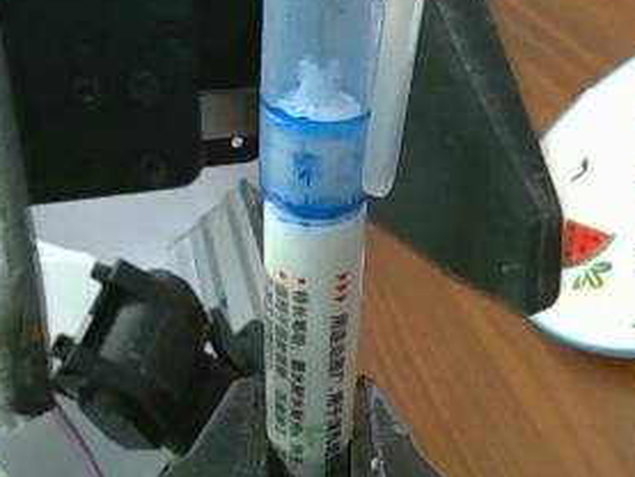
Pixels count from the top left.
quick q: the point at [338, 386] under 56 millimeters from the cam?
Nope

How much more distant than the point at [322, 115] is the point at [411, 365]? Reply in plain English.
436 millimeters, approximately.

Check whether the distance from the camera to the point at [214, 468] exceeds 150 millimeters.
Nope

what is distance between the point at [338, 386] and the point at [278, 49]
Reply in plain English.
Somewhere around 41 millimeters.

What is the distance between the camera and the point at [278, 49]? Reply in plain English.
About 83 millimeters from the camera.

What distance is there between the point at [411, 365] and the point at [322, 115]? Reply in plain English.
About 448 millimeters, straight-line.

